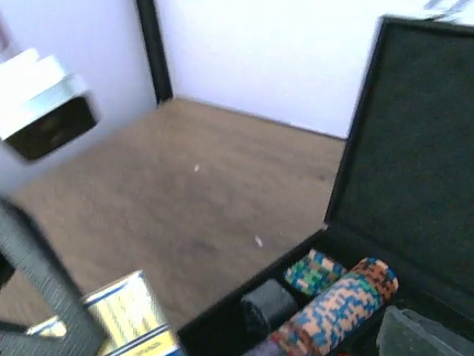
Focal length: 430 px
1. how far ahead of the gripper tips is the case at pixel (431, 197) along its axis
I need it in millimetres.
251 mm.
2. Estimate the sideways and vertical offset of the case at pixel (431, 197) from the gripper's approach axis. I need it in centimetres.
21 cm to the right and 9 cm down.
